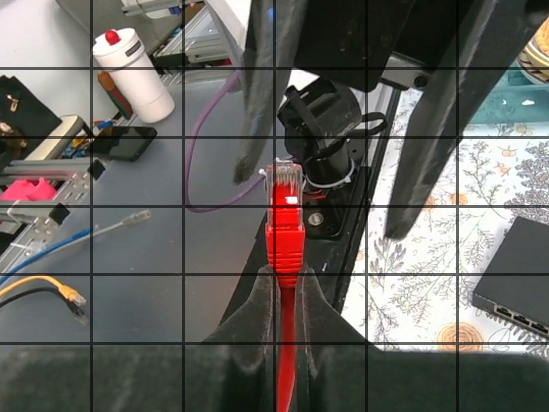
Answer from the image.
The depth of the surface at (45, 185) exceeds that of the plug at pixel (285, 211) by 65 cm.
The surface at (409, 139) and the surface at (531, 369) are 13 cm apart.
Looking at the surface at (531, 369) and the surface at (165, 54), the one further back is the surface at (165, 54).
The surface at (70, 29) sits 195 cm from the camera.
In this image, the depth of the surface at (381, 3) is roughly 16 cm.
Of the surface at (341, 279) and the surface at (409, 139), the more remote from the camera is the surface at (341, 279).
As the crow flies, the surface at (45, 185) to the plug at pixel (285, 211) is 79 cm.
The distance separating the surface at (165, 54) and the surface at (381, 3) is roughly 93 cm.
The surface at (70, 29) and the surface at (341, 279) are 204 cm apart.
